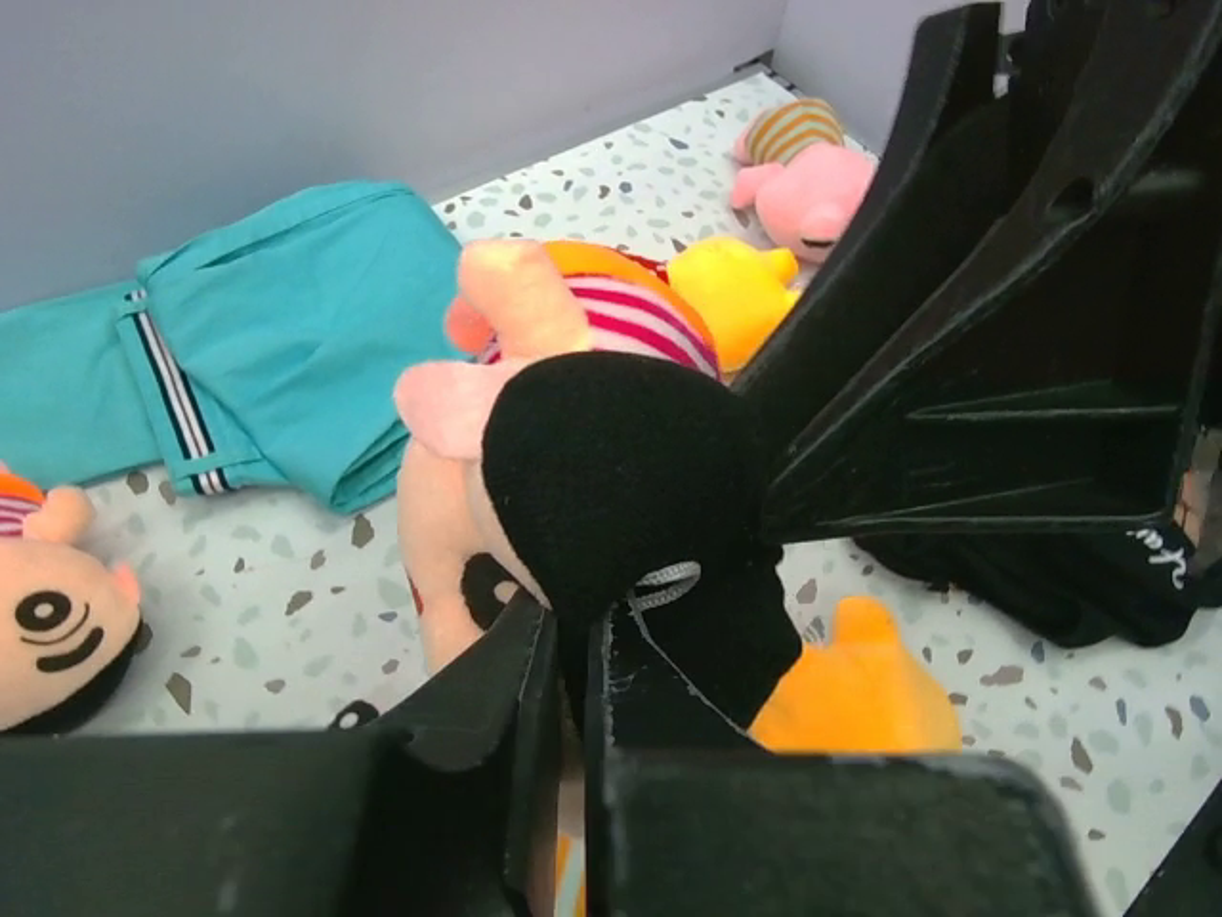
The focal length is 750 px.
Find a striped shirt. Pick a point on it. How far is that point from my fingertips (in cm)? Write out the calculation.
Where the fingertips would meet: pixel (581, 587), depth ≈ 14.8 cm
Striped shirt: pixel (804, 123), depth ≈ 66.0 cm
Ahead = object depth − fingertip depth = 66.0 − 14.8 = 51.2 cm
Right of the fingertips ≈ 17.0 cm
Down from the fingertips ≈ -32.9 cm
Total distance = √(ahead² + right² + down²) = √(51.2² + 17.0² + (-32.9)²) = 63.2 cm
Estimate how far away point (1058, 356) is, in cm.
14.3
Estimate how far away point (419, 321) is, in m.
0.529
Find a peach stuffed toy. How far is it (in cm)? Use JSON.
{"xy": [69, 612], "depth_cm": 37.3}
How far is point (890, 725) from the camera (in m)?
0.368
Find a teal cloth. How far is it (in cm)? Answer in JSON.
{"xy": [264, 339], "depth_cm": 51.3}
